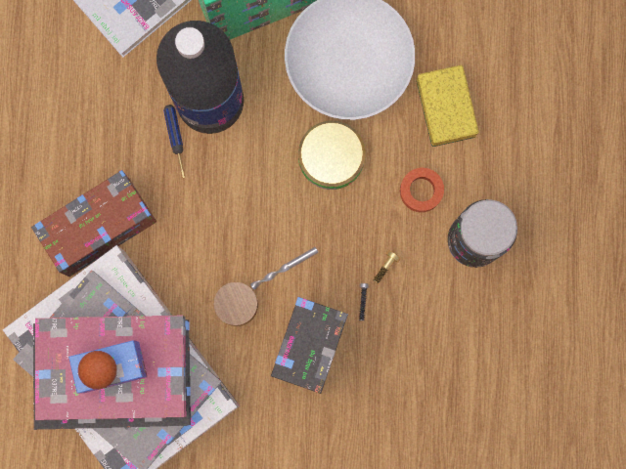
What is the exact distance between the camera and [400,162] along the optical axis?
179.1cm

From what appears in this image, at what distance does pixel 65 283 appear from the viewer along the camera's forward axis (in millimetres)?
1694

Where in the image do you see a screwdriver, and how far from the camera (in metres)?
(174, 133), 1.779 metres

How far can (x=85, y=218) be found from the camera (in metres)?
1.705

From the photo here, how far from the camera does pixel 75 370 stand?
155.4cm

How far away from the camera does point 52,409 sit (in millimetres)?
1602

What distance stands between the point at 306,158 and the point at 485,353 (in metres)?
0.335

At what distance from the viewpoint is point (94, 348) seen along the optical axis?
5.281 ft

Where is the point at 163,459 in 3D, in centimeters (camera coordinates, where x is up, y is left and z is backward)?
(-27.1, 17.9, -167.1)

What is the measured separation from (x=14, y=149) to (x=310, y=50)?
403 mm

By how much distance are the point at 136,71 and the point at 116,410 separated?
46.0cm

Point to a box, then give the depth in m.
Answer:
(94, 224), 1.705 m

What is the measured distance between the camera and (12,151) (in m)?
1.791

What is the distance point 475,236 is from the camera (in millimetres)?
1633

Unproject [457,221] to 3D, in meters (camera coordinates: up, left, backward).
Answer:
(0.016, -0.174, -1.674)

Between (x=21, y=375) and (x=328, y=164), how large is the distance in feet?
1.547
